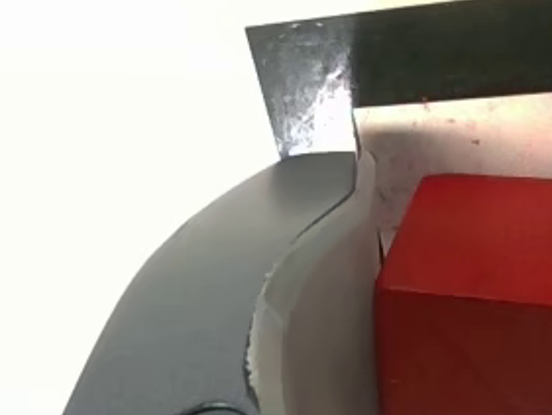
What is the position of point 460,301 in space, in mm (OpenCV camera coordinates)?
(27, 14, 111)

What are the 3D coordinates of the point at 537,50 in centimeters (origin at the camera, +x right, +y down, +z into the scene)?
(4.6, -2.8, 13.1)

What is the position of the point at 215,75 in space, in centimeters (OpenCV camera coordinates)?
(-1.2, -2.7, 15.9)

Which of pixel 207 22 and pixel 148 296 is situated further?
pixel 207 22

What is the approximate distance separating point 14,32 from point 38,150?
1.11 inches

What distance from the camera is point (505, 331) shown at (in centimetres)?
11.0

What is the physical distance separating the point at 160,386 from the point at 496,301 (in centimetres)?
5.3

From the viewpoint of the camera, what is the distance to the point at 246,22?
0.15m

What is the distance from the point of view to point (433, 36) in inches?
5.42

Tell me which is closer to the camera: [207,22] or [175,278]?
[175,278]

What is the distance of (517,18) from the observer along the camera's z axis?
0.428 feet

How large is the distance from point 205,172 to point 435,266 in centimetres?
6.9

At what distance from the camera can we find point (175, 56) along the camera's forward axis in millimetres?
160

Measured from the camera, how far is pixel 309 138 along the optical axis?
6.21 inches

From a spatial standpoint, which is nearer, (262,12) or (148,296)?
(148,296)

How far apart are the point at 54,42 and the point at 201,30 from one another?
0.04 meters

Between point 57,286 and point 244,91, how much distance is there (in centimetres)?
8.4

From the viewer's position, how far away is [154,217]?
184 millimetres

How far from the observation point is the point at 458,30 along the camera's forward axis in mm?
135

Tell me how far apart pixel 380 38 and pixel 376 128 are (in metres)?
0.02

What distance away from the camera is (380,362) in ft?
0.40
